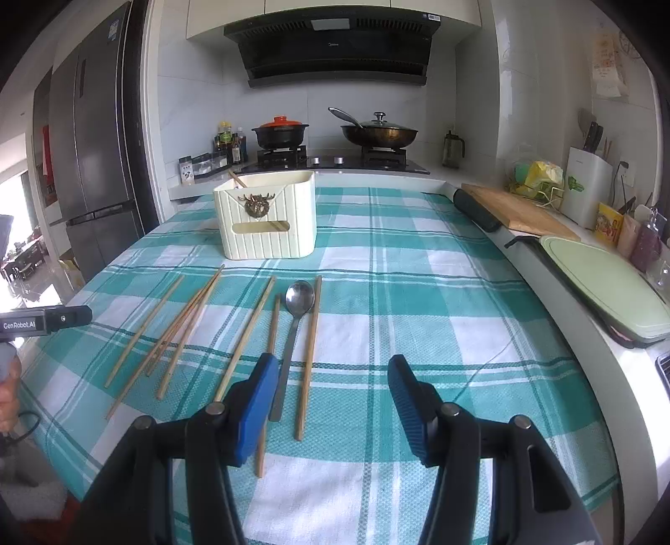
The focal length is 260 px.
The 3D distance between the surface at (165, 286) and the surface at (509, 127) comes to 1138 mm.
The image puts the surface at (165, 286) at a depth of 364 mm.
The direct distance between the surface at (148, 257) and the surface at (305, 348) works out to 437 mm.
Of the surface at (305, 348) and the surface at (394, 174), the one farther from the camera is the surface at (394, 174).
